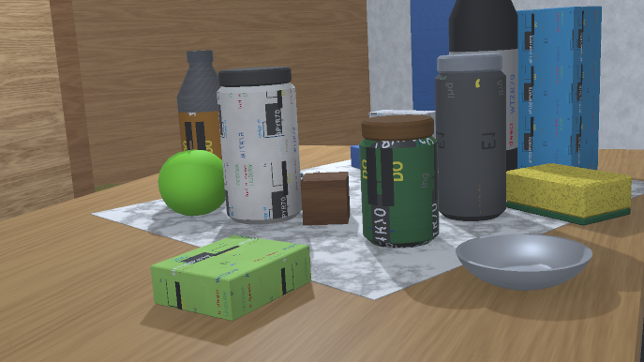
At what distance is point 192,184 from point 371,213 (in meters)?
0.21

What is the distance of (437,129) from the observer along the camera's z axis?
69.1 centimetres

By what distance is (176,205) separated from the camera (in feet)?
2.44

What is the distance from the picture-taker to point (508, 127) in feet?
2.70

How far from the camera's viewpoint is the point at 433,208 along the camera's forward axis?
0.61 meters

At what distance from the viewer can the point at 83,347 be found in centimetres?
44.4

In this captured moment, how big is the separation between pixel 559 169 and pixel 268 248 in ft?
1.09

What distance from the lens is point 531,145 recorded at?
2.804 ft

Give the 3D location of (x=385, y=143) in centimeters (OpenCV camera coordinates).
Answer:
(5.1, -3.0, 59.6)

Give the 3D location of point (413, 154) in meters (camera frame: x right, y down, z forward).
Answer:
(0.073, -0.021, 0.592)

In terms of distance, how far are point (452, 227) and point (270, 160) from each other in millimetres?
180

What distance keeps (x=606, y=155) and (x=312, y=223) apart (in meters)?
0.49

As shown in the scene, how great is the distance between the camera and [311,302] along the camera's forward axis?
1.638 feet

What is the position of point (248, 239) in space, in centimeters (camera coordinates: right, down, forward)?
(-5.5, 4.4, 56.0)

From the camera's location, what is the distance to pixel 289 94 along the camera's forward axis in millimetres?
706

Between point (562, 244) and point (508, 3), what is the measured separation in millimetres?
362

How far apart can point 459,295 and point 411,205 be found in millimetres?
120

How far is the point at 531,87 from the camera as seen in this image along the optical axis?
33.13 inches
